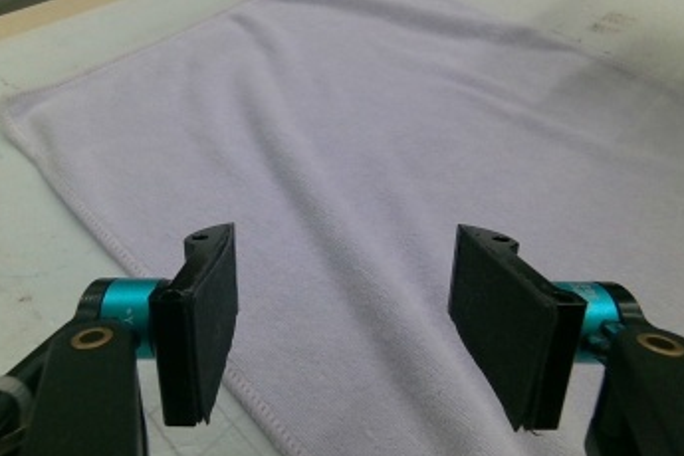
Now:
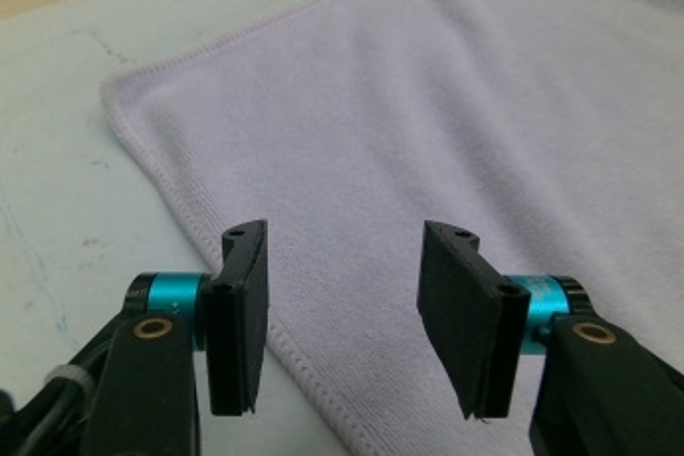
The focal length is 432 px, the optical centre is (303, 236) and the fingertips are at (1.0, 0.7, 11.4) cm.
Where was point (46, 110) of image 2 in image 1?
out of view
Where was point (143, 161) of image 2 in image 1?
[29, 152]
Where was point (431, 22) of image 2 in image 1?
[245, 48]
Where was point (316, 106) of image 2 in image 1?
[154, 107]
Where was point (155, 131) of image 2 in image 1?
[37, 132]
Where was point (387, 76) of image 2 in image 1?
[206, 84]
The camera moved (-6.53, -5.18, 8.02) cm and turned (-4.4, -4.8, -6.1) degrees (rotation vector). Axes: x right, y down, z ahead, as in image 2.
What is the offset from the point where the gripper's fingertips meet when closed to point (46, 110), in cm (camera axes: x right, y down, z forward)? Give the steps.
In image 1: out of view, so can't triangulate
Estimated depth: about 17.8 cm
Right of the camera: about -10.7 cm
Down from the camera: about -5.3 cm
Offset = (right, down, depth) - fingertips = (-10.7, -5.3, 17.8) - (1.0, 0.7, 11.4) = (-11.7, -6.0, 6.4) cm
Between the fingers? no
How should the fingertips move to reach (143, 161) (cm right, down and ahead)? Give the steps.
In image 1: (29, 152)
Lens distortion: small
Corrected for the turn = (29, 152) rotated by (4.4, 4.8, 6.1) degrees = (84, 96)
Disparity in y = 96 - 161 = -65 px
Pixels from centre = 96 - 236 = -140 px
Depth = (focal length * move down - pixels from centre * move ahead) / disparity = (432 * (-5.18) - (-140) * 8.02) / (-65) = (-2237.76 - (-1122.8)) / (-65) = -1114.96 / (-65) = 17.2 cm
Right of the camera = (x - centre x) * depth / focal length = (143 - 303) * 17.2 / 432 = -6.4 cm
Down from the camera = (y - centre y) * depth / focal length = (161 - 236) * 17.2 / 432 = -3.0 cm
Offset = (right, down, depth) - fingertips = (-6.4, -3.0, 17.2) - (1.0, 0.7, 11.4) = (-7.4, -3.7, 5.8) cm
Between the fingers? no
